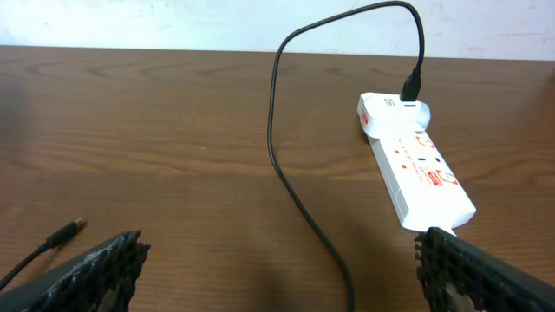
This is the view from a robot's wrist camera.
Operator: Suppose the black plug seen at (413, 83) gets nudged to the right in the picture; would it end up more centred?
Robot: no
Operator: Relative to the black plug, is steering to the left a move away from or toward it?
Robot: away from
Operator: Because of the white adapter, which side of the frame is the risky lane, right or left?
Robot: right
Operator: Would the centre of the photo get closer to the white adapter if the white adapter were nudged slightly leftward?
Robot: yes
